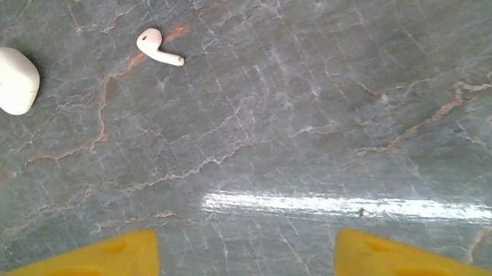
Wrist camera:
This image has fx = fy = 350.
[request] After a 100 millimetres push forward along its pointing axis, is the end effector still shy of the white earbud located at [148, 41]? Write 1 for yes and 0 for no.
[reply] 1
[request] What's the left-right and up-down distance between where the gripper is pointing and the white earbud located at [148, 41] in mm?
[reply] left 61 millimetres; up 17 millimetres
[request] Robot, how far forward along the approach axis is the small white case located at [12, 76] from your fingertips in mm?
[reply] 173 millimetres
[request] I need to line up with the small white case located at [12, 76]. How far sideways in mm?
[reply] left 172 millimetres
